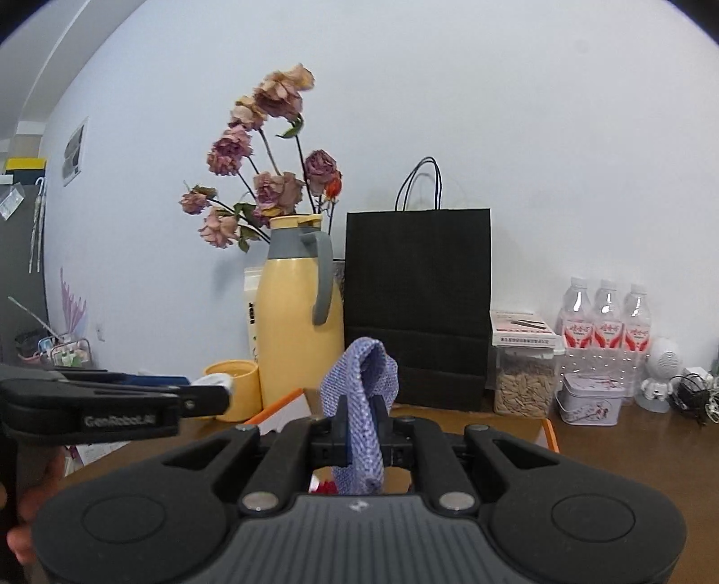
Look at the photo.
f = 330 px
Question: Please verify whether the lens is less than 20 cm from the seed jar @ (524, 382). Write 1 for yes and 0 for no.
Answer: 0

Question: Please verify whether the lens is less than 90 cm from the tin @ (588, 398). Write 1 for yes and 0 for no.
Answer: 1

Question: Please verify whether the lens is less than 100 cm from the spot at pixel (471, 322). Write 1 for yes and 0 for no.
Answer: 1

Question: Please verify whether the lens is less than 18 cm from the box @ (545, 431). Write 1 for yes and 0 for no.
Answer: 0

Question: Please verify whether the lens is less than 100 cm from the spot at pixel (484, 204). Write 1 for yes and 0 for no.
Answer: 1

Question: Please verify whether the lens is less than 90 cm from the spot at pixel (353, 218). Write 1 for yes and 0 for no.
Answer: 1

